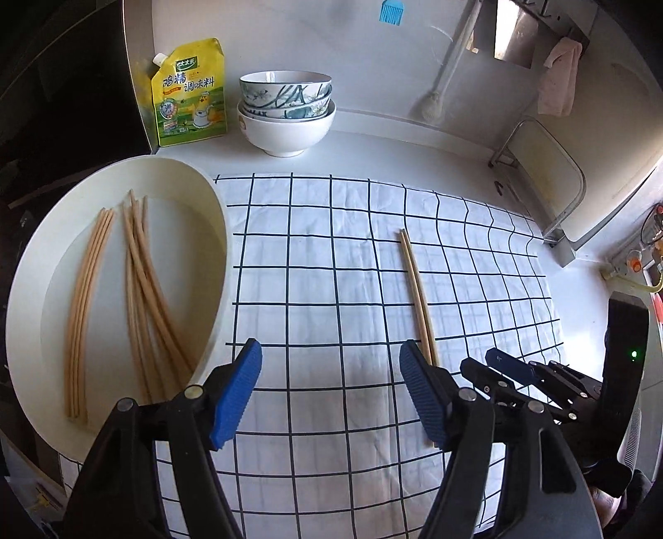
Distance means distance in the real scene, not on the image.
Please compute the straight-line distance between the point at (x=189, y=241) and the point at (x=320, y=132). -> 210 mm
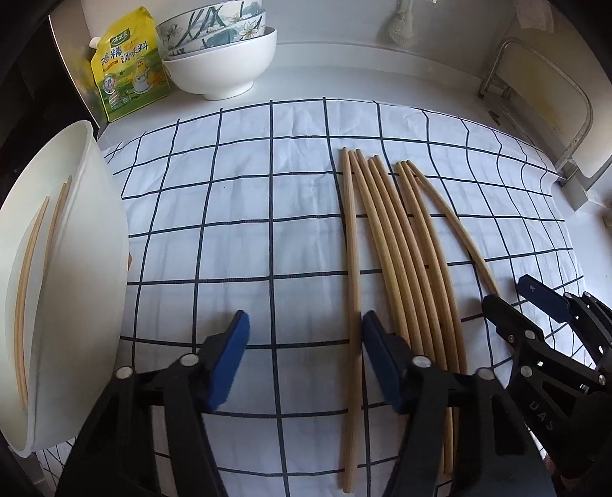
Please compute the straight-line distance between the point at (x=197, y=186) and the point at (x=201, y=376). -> 142 mm
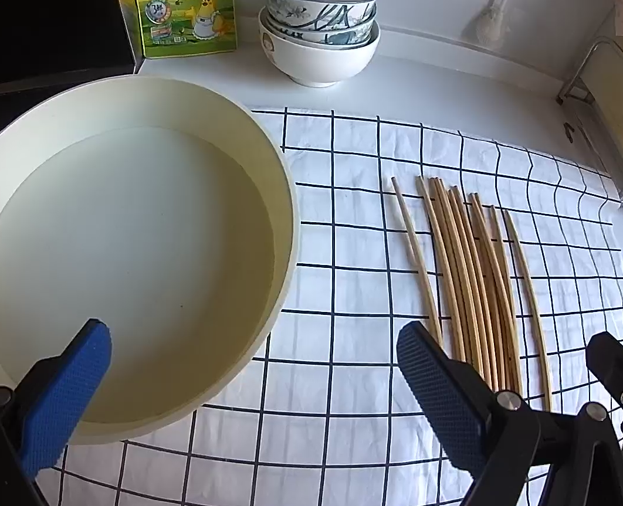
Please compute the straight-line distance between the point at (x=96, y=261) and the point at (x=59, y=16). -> 313 mm
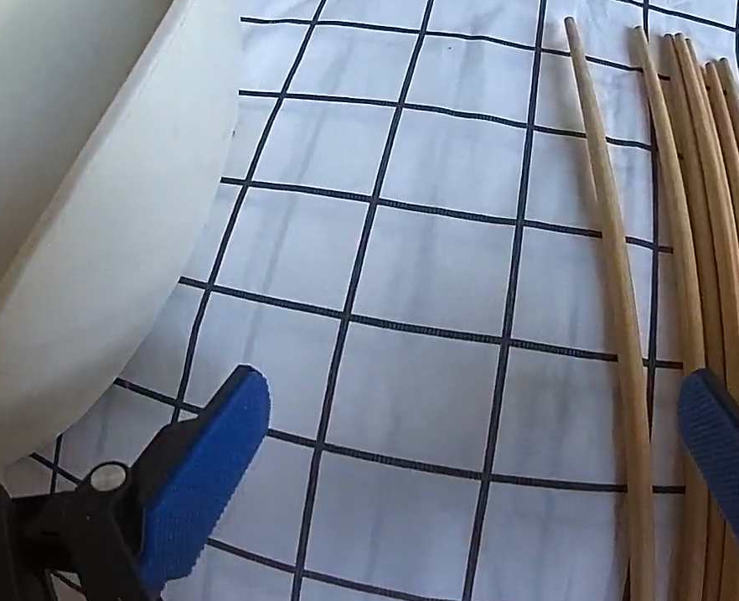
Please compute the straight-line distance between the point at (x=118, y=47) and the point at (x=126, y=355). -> 124 mm
